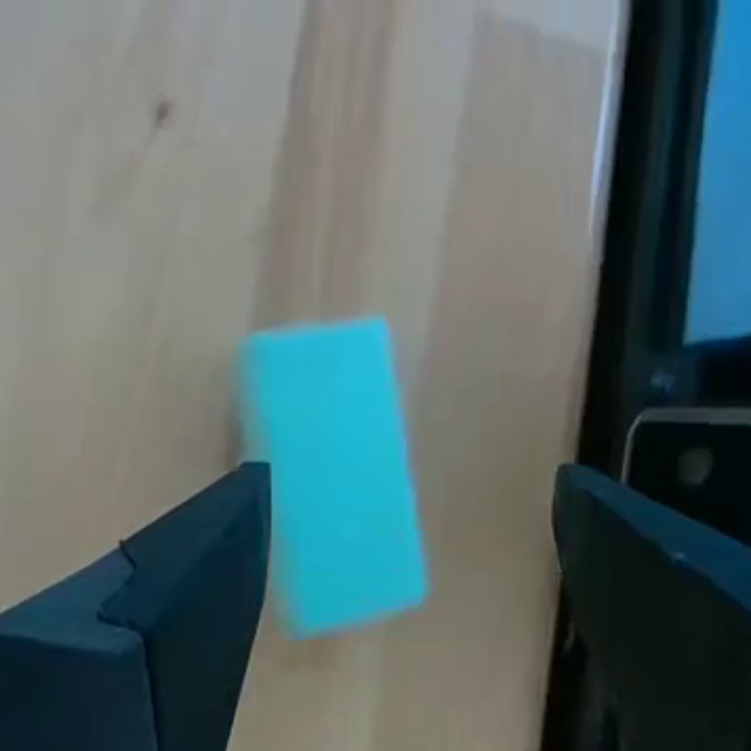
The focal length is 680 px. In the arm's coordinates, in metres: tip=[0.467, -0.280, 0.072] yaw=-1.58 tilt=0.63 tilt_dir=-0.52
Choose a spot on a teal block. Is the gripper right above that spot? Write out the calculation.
Teal block: pixel (335, 476)
Spot straight below the gripper: (322, 508)
Offset right in the picture ≈ 0.003 m
Offset up in the picture ≈ 0.008 m
Picture right, in the arm's axes = (cos(yaw), sin(yaw)) = (cos(-1.58), sin(-1.58)) = (-0.009, -1.000)
Picture up, in the arm's axes = (-sin(yaw), cos(yaw)) = (1.000, -0.009)
Move = offset right · picture right + offset up · picture up = 0.003 · (-0.009, -1.000) + 0.008 · (1.000, -0.009) = (0.008, -0.003) m
Target = tip + move = (0.467, -0.280) + (0.008, -0.003) = (0.475, -0.283) m
Distance to move = √(0.008² + (-0.003)²) = 0.009 m
Lined up (within 0.02 m)? 0.009 < 0.02, so yes
